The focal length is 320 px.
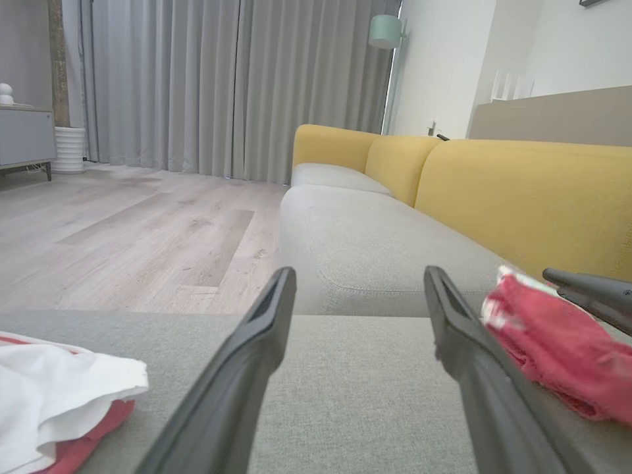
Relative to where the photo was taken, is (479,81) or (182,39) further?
(182,39)

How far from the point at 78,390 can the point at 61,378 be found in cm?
2.0

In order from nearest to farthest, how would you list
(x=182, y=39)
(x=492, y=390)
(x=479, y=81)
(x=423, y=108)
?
(x=492, y=390) < (x=479, y=81) < (x=423, y=108) < (x=182, y=39)

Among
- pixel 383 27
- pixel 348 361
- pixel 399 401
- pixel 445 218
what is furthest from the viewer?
pixel 383 27

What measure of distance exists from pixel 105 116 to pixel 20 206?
1.856 metres

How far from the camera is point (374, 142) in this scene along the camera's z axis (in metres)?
2.645

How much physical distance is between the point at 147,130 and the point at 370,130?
2285mm

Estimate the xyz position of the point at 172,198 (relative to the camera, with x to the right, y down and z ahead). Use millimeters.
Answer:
(-1002, -267, 2429)

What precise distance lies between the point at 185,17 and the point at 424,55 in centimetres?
225.3

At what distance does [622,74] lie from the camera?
1079 mm

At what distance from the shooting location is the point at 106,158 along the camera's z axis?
11.337 ft

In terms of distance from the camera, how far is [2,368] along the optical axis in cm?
22.3

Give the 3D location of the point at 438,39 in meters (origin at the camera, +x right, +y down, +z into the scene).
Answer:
(0.889, -1.441, 2.284)

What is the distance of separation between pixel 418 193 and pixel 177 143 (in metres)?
2.771

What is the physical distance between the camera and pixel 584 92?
3.352ft

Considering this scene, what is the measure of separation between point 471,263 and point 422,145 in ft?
3.742

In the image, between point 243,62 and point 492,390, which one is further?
point 243,62

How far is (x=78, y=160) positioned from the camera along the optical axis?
2.800 meters

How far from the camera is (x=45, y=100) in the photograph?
2.748m

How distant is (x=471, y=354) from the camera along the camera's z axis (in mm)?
68

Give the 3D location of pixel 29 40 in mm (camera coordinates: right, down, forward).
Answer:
(-2108, -1451, 2572)

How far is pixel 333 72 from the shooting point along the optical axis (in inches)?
134.47
